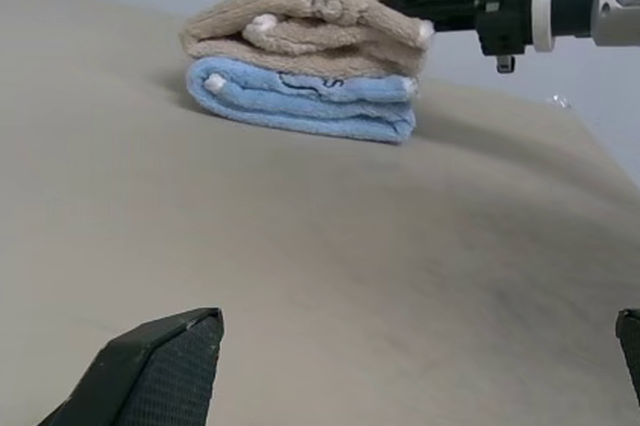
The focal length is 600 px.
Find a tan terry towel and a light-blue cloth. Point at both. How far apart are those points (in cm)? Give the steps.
Tan terry towel: at (313, 18), depth ~ 36.5 cm
Light-blue cloth: at (369, 109), depth ~ 37.6 cm
Offset in the image plane ~ 6.4 cm
Depth offset = 37.6 - 36.5 = 1.1 cm
Total distance = sqrt(offset in the image plane**2 + depth offset**2) = sqrt(6.4**2 + 1.1**2) = 6.5 cm
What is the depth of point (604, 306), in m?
0.27
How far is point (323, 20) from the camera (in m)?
0.36
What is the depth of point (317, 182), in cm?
32.4
